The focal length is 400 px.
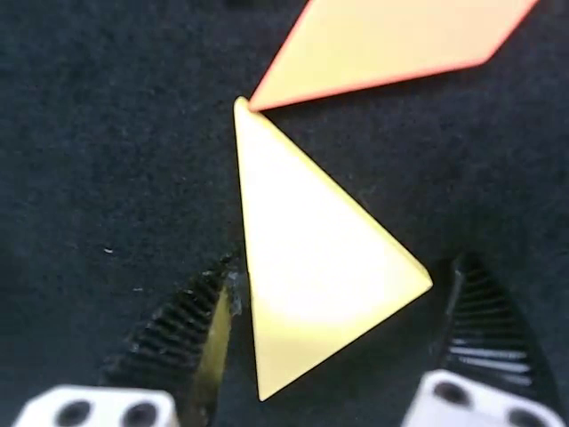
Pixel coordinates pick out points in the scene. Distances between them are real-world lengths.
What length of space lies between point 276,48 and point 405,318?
0.273 ft

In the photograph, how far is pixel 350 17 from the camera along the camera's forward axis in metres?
0.089

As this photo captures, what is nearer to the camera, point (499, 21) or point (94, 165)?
point (499, 21)

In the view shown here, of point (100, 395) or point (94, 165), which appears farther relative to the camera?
point (94, 165)

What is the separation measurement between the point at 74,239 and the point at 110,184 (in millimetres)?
24

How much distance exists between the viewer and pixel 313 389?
0.139 metres

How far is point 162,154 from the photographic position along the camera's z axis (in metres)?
0.110

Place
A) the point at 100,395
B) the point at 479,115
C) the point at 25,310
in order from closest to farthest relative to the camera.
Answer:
the point at 100,395, the point at 479,115, the point at 25,310

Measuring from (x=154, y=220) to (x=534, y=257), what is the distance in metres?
0.105

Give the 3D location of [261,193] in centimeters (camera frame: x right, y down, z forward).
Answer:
(-0.9, -0.6, 11.1)

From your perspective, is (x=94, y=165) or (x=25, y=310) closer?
(x=94, y=165)

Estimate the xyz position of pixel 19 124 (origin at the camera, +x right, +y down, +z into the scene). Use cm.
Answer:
(-7.6, -2.5, 11.1)

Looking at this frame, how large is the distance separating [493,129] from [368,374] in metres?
0.086

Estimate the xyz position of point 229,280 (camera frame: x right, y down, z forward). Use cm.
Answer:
(-1.8, 1.9, 11.3)

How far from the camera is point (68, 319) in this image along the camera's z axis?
0.138 metres

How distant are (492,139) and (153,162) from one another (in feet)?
0.288

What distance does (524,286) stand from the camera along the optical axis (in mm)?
109

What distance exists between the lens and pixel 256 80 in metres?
0.099

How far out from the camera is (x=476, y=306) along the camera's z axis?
95 millimetres

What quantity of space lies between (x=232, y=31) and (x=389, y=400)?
0.405ft

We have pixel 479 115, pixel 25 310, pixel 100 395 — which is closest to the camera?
pixel 100 395

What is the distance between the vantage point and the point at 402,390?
0.134 m

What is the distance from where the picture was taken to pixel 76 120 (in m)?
0.108
